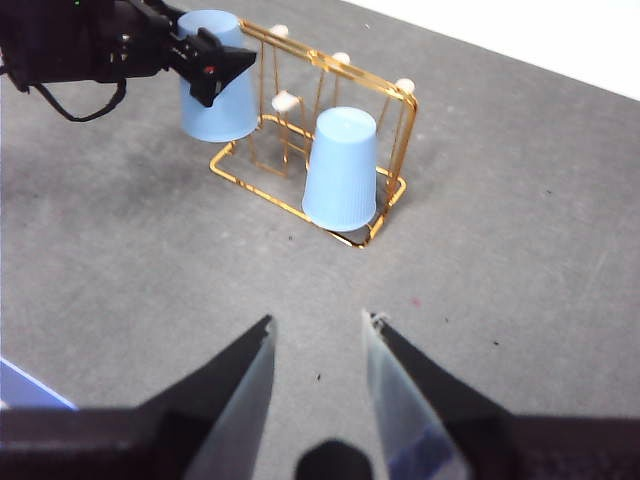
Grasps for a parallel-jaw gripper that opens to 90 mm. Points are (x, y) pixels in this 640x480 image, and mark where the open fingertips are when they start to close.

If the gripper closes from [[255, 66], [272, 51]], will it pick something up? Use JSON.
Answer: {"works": false, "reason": "off_balance"}

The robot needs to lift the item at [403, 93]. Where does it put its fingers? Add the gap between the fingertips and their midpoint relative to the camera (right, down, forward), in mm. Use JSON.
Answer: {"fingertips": [[316, 92], [330, 75]], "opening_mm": 31, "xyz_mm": [-4, -153, 447]}

